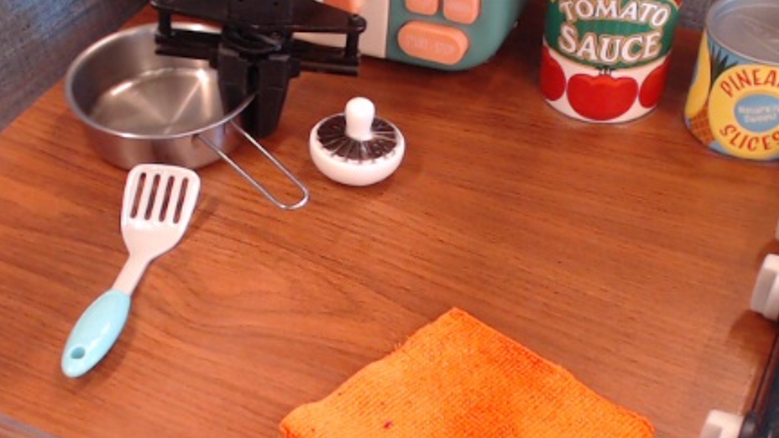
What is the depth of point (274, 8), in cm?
51.3
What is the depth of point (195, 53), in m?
0.54
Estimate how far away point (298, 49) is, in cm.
53.8
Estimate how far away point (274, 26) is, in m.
0.52
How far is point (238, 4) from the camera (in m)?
0.51
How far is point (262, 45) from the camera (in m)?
0.54
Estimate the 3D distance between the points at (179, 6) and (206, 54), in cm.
2.9
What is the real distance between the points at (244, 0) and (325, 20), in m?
0.04
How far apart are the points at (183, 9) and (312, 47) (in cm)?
6.5
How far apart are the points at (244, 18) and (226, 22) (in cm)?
0.9
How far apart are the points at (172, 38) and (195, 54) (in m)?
0.01
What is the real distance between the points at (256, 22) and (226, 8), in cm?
1.9
